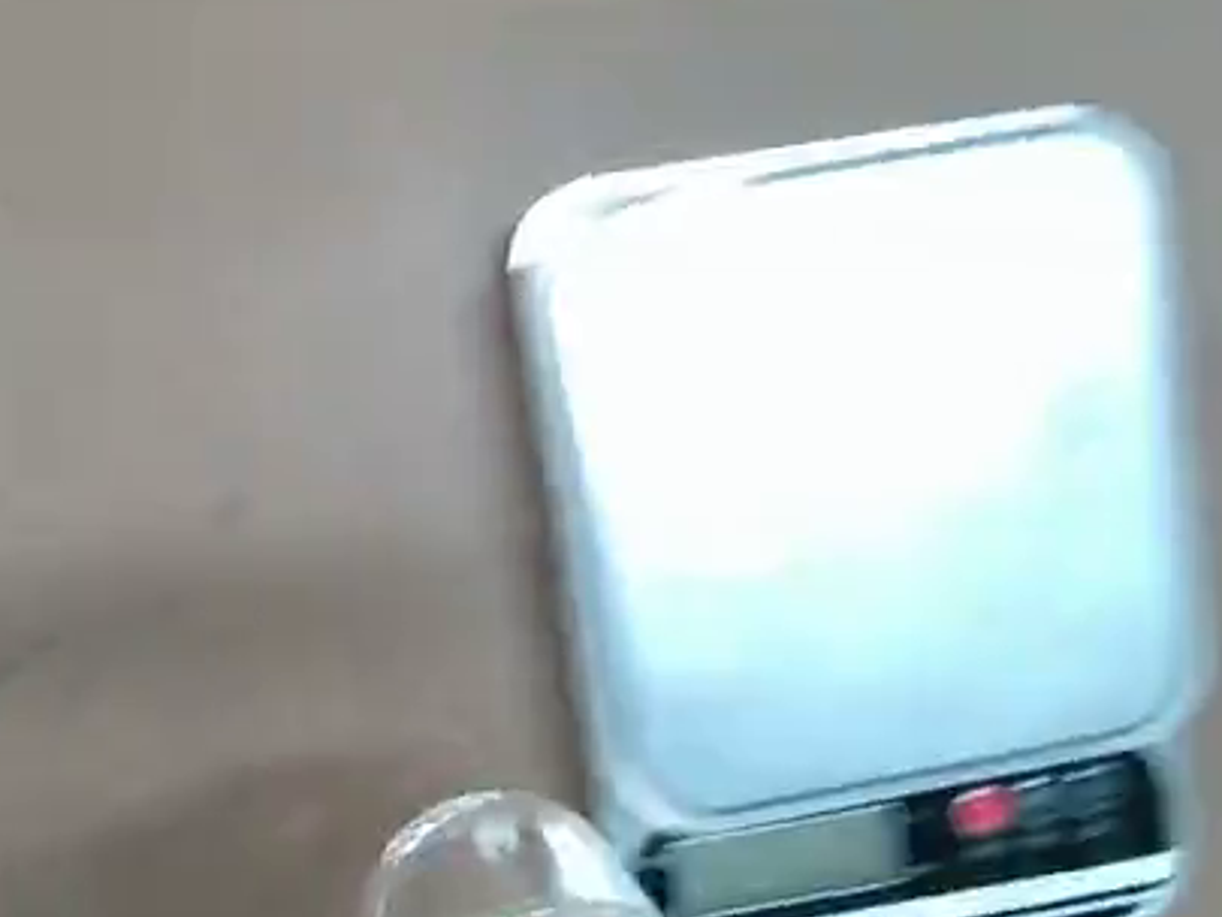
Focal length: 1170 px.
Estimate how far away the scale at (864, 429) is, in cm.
27.1
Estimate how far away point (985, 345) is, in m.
0.261
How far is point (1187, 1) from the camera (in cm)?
28.4
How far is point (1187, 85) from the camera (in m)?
0.286
